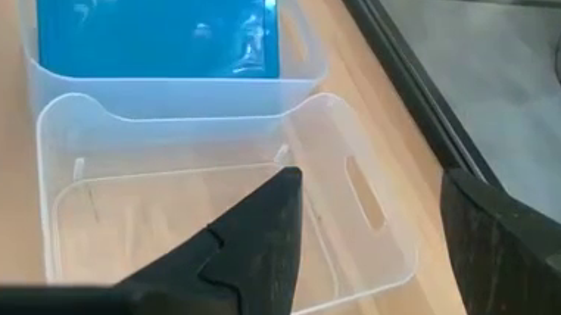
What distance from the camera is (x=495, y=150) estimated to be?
203.7 cm

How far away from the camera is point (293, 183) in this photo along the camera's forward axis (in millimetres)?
99

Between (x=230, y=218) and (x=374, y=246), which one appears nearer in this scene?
(x=230, y=218)

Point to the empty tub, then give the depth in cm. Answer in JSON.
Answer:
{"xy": [348, 199], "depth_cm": 40.2}

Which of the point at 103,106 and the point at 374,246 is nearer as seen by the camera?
the point at 103,106

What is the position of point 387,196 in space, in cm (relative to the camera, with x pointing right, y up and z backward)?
(9.6, -3.4, -42.1)

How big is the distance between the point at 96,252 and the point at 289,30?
23.1 centimetres

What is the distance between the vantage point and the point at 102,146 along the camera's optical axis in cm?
33.6

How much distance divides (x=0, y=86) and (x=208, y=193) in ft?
0.514

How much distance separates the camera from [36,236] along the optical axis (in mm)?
298

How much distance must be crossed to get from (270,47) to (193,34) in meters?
0.065

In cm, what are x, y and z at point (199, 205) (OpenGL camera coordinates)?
(-5.6, -3.3, -34.8)

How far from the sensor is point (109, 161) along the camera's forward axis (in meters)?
0.340

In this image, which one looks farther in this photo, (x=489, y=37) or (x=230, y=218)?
(x=489, y=37)

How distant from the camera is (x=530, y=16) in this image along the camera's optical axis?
3.021 m

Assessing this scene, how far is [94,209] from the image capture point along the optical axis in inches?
12.55

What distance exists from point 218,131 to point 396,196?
0.557 ft

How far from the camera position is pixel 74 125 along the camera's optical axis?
298mm
